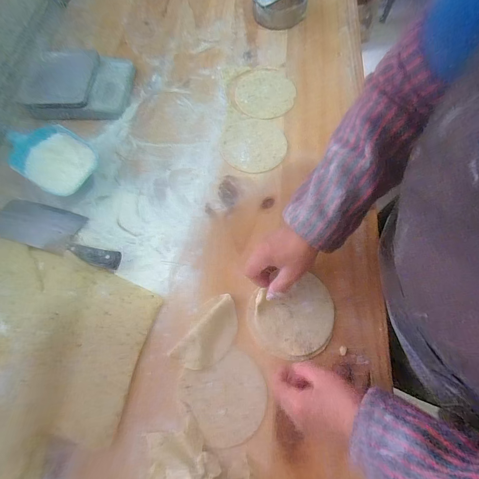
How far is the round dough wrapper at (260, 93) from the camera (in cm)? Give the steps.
Edge pixels: (232, 93), (296, 93)
True span ≈ 14.1 cm
Apparent span = 296 − 232 = 64 px
Focal length ≈ 260 px
Depth = focal length × true span ÷ apparent span = 260 × 14.1 ÷ 64 = 57.3 cm
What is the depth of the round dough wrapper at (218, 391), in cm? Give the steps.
Edge pixels: (188, 369), (231, 447)
True span ≈ 13.3 cm
Apparent span = √((231 − 188)² + (447 − 369)²) = 89 px
Depth = focal length × true span ÷ apparent span = 260 × 13.3 ÷ 89 = 38.9 cm
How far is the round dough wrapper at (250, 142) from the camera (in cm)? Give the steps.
Edge pixels: (221, 145), (287, 145)
True span ≈ 13.6 cm
Apparent span = 287 − 221 = 66 px
Depth = focal length × true span ÷ apparent span = 260 × 13.6 ÷ 66 = 53.6 cm
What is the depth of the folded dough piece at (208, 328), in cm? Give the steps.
Edge pixels: (233, 300), (180, 365)
True span ≈ 13.3 cm
Apparent span = √((233 − 180)² + (365 − 300)²) = 84 px
Depth = focal length × true span ÷ apparent span = 260 × 13.3 ÷ 84 = 41.2 cm
